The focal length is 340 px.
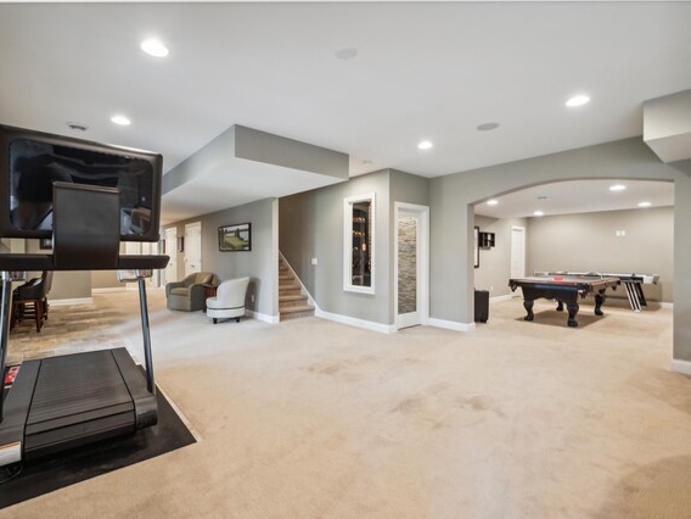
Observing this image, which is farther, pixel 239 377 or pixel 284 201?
pixel 284 201

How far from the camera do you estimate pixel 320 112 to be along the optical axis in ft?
10.7

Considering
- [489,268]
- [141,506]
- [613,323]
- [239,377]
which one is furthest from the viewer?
[489,268]

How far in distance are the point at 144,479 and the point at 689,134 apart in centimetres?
469

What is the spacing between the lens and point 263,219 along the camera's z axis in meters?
6.28

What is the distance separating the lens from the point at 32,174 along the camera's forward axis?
1875 millimetres

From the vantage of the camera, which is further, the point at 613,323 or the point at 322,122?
the point at 613,323

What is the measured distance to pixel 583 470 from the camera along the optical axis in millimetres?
2023

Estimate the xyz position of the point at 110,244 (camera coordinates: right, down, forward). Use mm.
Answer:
(-1413, -91, 1968)

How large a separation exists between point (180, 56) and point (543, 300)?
9699 mm

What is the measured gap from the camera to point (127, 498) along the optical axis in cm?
167

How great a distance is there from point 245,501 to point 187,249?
9.12 m

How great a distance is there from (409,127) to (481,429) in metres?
2.89

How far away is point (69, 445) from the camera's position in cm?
193

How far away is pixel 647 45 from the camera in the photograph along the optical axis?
2.31 m

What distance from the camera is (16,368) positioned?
3001mm

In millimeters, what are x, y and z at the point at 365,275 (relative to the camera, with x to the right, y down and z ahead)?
(325, 276, 5763)

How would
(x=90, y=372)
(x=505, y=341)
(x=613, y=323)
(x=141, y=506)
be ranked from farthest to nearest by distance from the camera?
(x=613, y=323) → (x=505, y=341) → (x=90, y=372) → (x=141, y=506)

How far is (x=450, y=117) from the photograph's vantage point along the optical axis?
343 centimetres

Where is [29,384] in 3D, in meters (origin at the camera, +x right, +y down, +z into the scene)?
(-2.32, 0.91, 2.38)

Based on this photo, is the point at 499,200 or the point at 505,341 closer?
the point at 505,341

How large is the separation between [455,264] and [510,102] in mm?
2945

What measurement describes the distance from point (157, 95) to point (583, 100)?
369 cm
